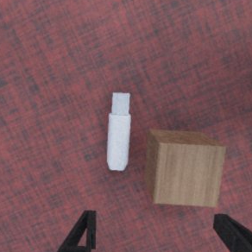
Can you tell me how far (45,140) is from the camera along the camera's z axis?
7.50 inches

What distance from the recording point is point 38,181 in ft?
0.65

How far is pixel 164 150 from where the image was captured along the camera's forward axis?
15.8 centimetres

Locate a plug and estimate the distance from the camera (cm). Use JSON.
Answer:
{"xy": [118, 132], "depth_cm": 18.1}

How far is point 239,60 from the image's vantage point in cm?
19.2

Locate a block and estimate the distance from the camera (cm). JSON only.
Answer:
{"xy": [184, 167], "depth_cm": 16.2}

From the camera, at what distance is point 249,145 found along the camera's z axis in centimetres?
20.5

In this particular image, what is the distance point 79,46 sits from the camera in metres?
0.18
